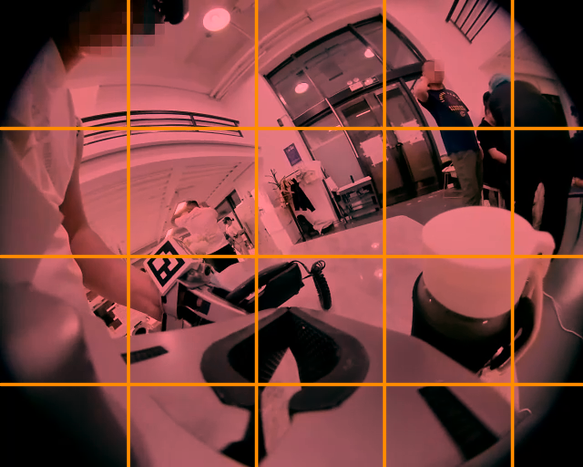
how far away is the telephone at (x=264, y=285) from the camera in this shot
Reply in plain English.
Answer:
The telephone at (x=264, y=285) sits about 0.21m away.
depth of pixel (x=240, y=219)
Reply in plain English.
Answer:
It's roughly 3.72m from the lens.
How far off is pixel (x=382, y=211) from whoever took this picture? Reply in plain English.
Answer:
Maybe 2.55m.
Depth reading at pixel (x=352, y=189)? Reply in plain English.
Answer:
2.50m, roughly.
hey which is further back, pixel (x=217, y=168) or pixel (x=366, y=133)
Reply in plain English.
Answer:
Pixel (x=217, y=168), it's more distant.
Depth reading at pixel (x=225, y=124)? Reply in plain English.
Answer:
It's 2.53m away.
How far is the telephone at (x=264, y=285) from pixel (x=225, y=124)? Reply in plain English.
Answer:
About 3.86m apart.
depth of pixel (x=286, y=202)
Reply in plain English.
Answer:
2.84m.
